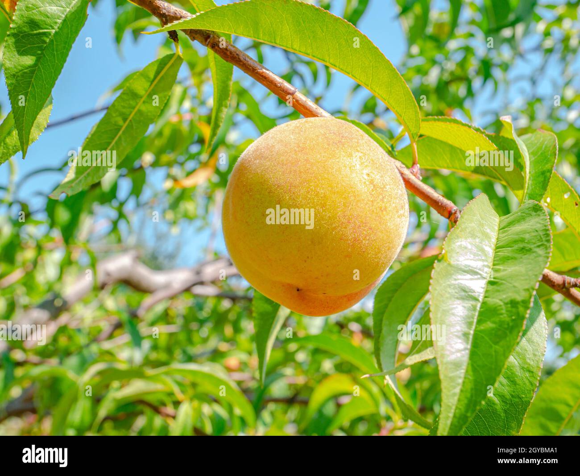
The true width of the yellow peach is 7 cm.
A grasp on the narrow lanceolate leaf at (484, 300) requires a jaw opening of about 3 cm.
